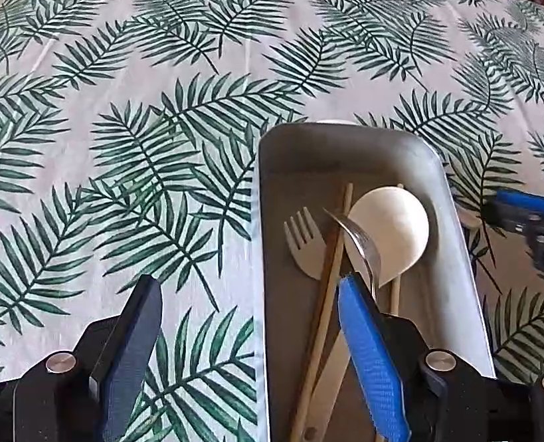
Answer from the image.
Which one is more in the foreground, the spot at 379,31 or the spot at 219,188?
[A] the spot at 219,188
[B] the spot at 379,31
[A]
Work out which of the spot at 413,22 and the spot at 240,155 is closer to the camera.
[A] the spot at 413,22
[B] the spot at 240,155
[B]
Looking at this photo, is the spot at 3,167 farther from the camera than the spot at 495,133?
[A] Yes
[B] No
[B]
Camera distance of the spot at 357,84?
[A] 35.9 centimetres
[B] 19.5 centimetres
[A]
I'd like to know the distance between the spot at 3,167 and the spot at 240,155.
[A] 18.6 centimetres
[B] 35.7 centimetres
[A]
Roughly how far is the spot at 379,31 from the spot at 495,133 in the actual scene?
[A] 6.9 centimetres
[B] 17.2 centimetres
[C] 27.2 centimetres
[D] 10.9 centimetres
[B]
